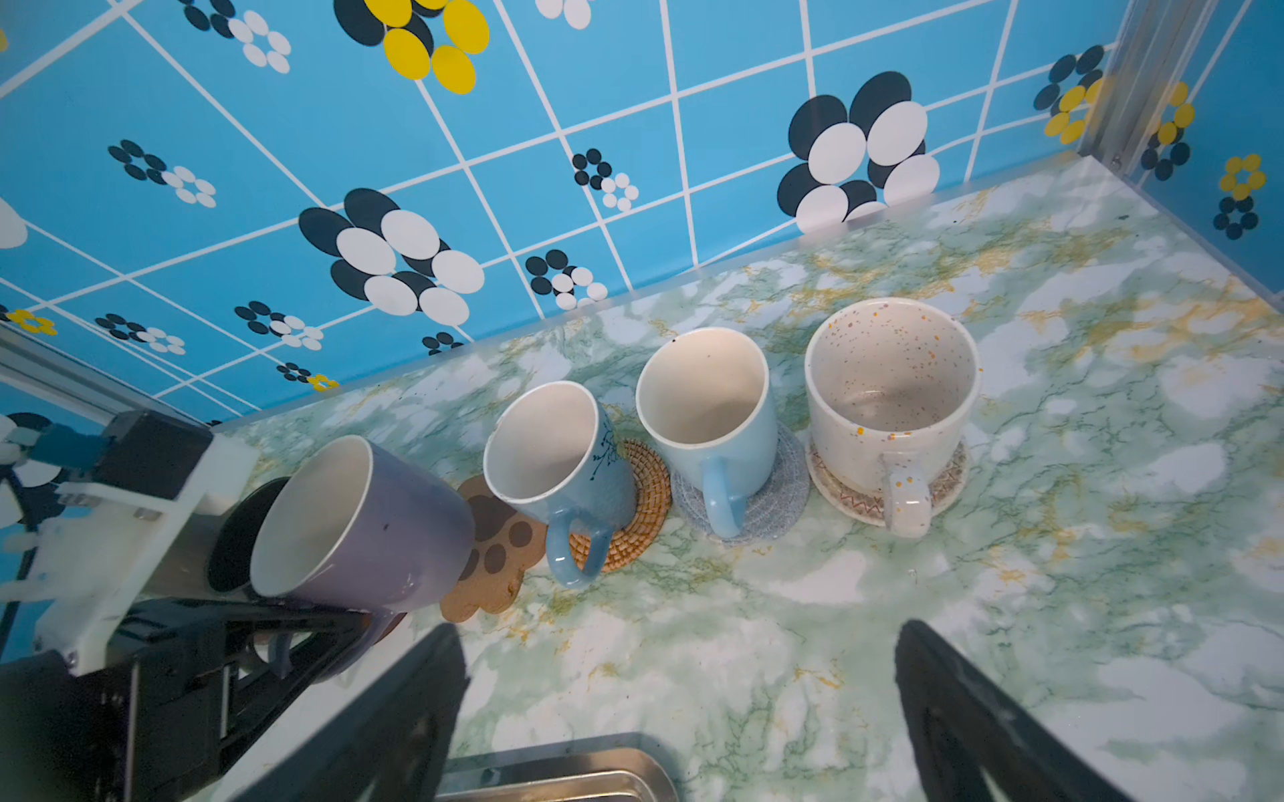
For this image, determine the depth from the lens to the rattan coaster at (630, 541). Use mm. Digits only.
342
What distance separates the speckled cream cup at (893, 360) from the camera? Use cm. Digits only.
30.3
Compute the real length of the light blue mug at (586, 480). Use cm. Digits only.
11.5
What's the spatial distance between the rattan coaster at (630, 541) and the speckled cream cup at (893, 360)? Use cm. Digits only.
22.4
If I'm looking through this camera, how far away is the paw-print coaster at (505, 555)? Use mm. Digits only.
367
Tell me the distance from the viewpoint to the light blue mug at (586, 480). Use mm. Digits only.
272
